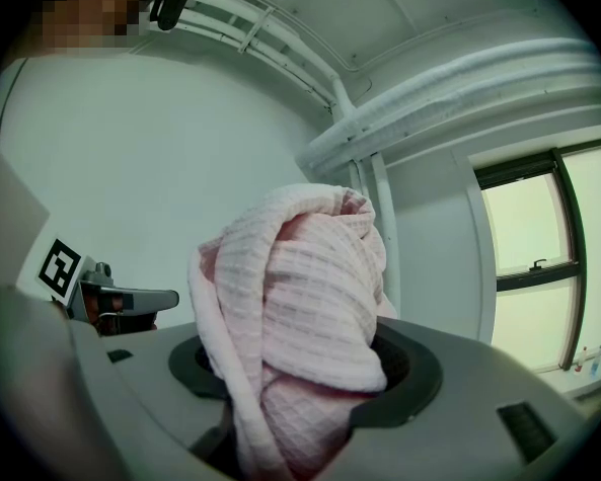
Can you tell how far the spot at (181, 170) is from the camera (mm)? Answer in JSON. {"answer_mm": 644}
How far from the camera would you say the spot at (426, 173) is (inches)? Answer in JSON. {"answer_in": 34.7}
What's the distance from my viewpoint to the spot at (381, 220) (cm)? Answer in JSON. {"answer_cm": 104.2}
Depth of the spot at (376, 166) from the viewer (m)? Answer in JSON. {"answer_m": 0.992}
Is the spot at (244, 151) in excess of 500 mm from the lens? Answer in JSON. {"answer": true}
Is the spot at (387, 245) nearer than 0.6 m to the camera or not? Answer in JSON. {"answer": false}
